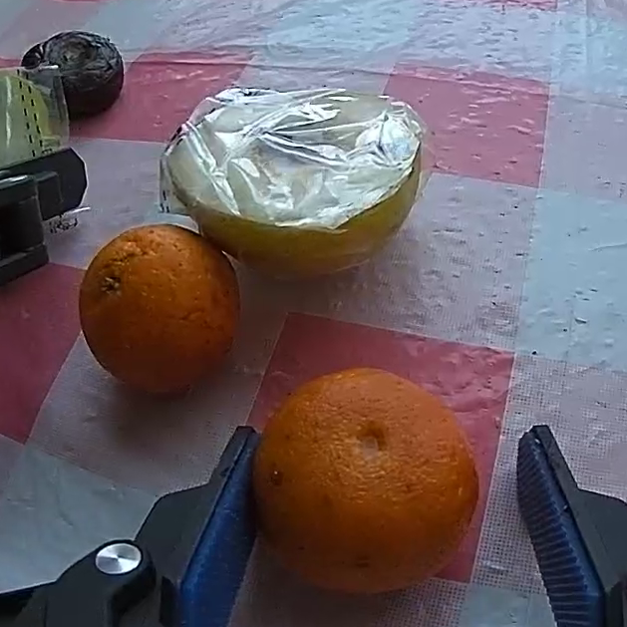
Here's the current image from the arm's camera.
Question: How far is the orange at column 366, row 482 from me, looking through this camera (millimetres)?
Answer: around 93 mm

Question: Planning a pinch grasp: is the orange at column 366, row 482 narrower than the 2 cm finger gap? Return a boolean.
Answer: false

